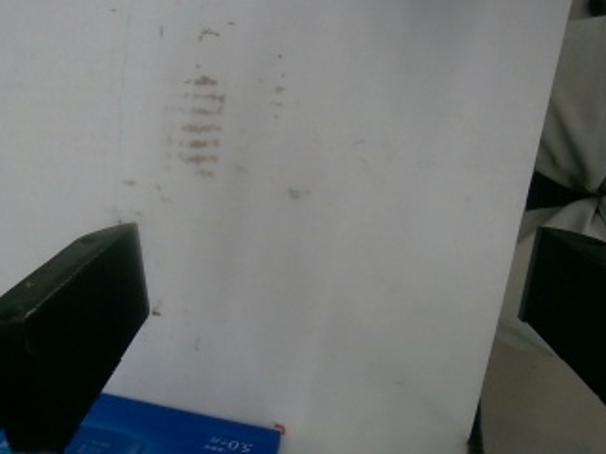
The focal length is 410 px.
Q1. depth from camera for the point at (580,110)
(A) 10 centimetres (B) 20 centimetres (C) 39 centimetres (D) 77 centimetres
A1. (C)

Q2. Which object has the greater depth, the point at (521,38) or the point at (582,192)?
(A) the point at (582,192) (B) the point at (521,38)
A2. (A)

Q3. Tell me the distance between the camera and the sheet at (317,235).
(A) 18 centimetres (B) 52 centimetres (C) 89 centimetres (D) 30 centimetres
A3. (D)

